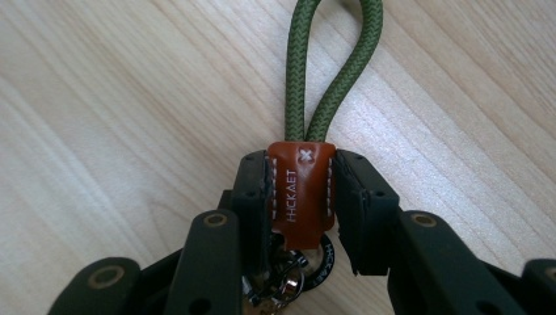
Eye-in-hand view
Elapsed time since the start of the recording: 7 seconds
Compared with pixel column 436, row 143, is pixel column 251, row 183 closer to the camera? Return a boolean.
True
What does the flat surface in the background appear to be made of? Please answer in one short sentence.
The surface appears to be made of light-coloured wood or a wood-effect laminate.
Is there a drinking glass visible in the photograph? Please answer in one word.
No
Distance of pixel column 92, row 67 from the lens? Tell me briefly.
Its depth is about 11.7 centimeters.
I need to know which of pixel column 361, row 120 and the keychain @ column 300, row 190 is farther from the camera. Tell me briefly.
Pixel column 361, row 120, it's more distant.
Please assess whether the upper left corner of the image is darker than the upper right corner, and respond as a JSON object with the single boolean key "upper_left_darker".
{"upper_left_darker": true}
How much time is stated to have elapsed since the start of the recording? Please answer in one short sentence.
The stated elapsed time is 7 seconds.
Compared to pixel column 285, row 298, how much farther from the lens is pixel column 143, row 229? Tell me briefly.
About 2.7 centimeters.
